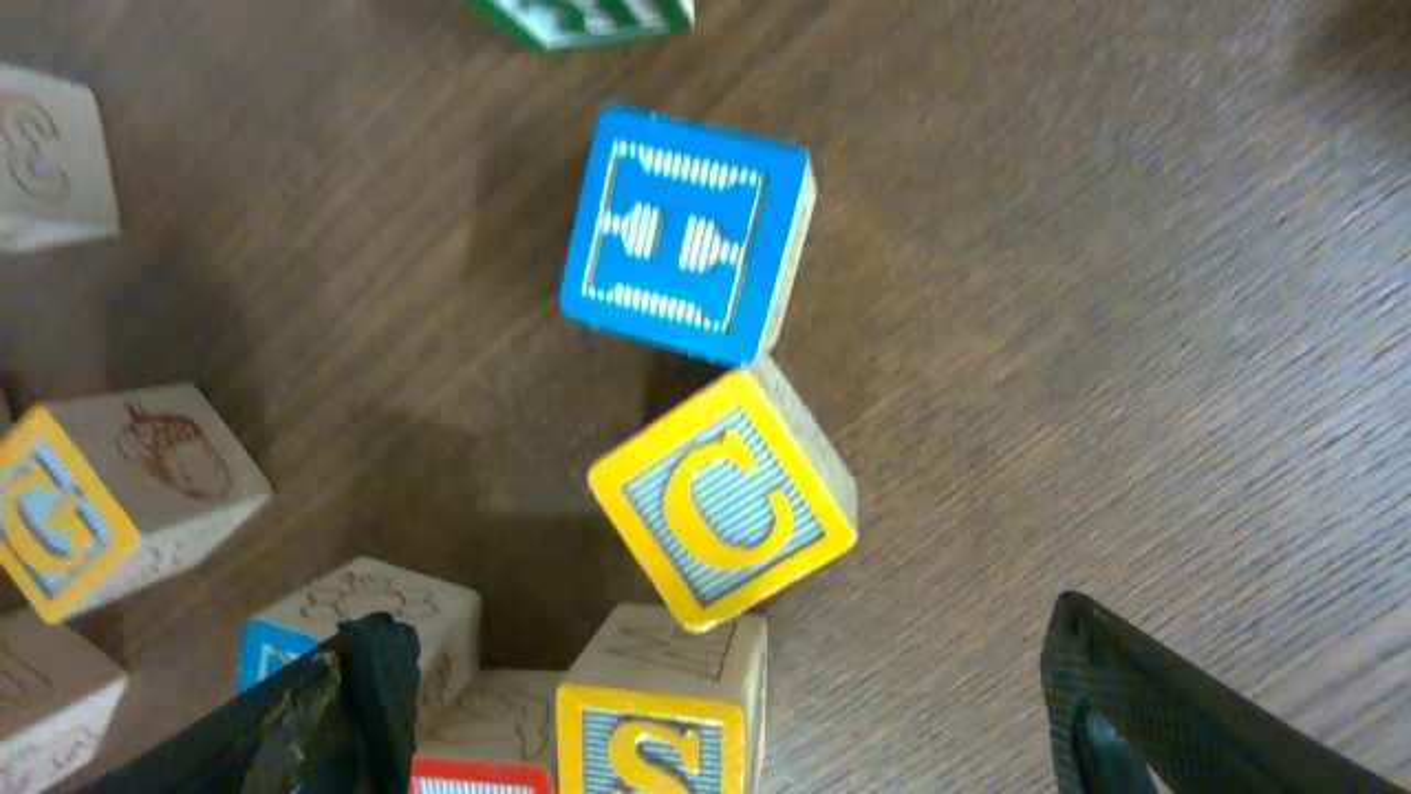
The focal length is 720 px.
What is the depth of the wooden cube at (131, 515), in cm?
14.5
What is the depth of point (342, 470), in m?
0.15
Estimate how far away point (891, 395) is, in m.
0.13
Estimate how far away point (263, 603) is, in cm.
16.2
